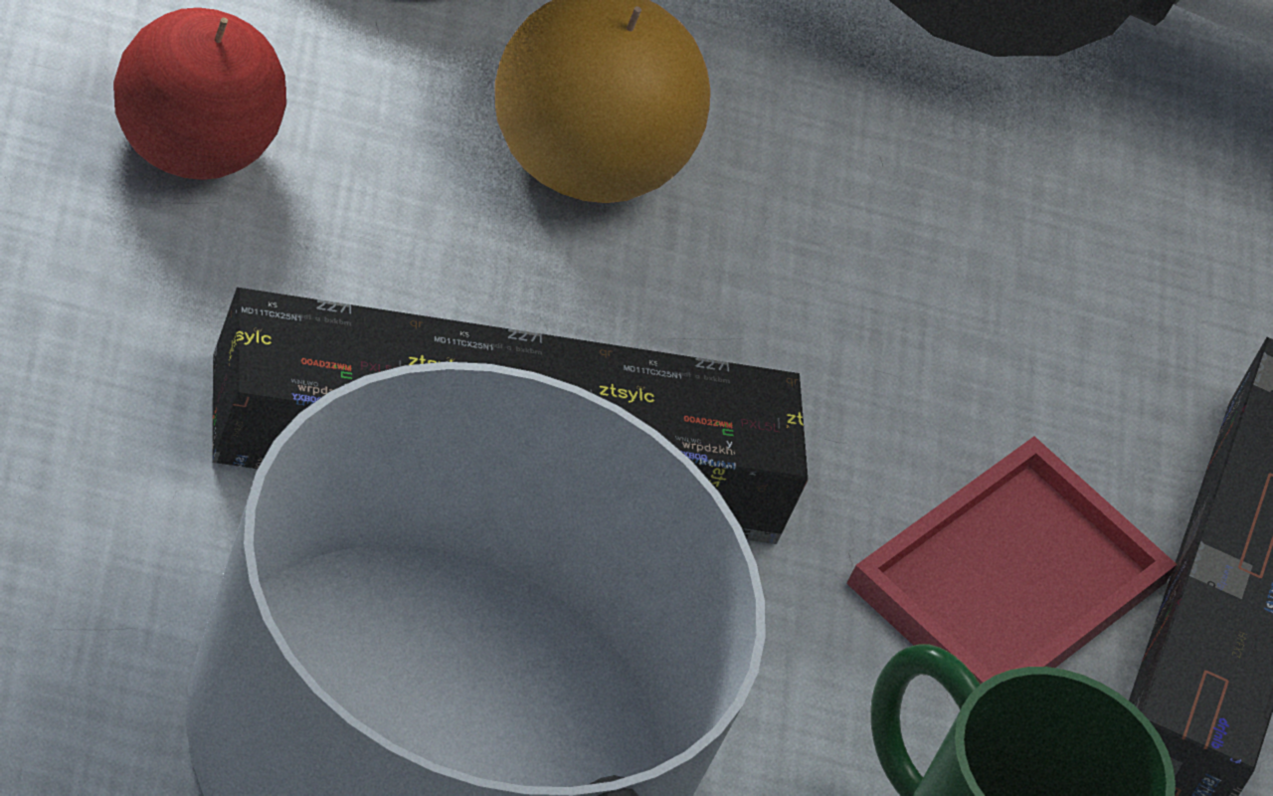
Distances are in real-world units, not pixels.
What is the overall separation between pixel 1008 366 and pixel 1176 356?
2.69 inches

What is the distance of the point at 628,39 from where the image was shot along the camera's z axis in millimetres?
1938

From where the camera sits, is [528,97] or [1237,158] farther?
[1237,158]

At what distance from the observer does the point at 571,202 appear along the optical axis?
6.497 ft

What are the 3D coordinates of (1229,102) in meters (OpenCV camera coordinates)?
(0.227, -0.113, 2.111)

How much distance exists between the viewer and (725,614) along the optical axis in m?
1.784

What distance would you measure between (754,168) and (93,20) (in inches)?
9.70

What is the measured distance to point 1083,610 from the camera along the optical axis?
1.922m

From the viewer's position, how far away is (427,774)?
66.24 inches

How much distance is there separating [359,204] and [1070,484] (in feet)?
0.884

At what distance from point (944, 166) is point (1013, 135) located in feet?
0.119

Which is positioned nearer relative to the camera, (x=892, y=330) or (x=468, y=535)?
(x=468, y=535)

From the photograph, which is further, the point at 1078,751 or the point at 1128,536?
the point at 1128,536

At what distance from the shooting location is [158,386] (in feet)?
6.141

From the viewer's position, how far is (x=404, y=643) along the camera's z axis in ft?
5.992

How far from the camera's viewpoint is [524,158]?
1954 millimetres

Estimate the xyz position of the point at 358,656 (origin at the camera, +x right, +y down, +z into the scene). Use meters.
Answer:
(-0.091, 0.085, 1.818)
